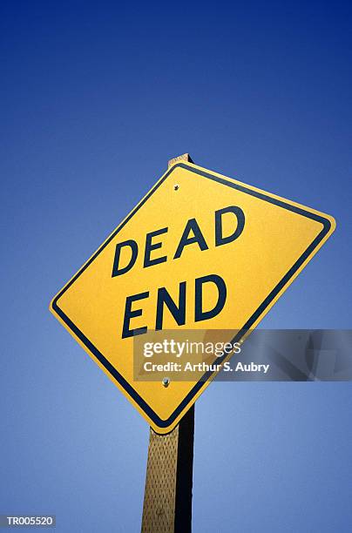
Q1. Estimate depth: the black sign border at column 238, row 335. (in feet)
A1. About 4.5 feet

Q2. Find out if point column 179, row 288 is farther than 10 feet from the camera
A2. Nope

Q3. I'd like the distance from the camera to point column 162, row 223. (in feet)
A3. About 6.0 feet

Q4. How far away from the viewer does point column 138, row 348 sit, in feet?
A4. About 5.0 feet

